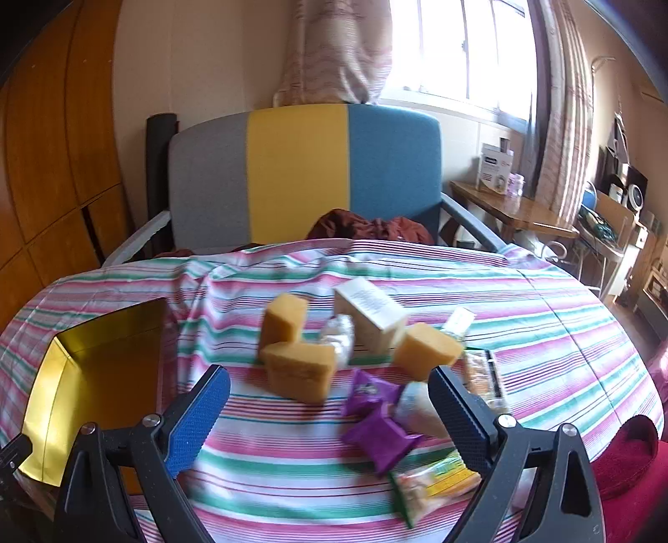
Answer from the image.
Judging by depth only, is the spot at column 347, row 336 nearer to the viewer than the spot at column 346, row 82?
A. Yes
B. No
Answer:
A.
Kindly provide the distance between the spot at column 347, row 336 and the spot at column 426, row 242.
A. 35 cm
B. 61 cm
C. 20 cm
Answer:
B.
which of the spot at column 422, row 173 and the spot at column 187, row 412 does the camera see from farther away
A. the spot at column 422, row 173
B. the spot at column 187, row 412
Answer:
A.
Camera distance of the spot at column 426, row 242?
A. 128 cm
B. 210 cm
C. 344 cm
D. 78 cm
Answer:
D.
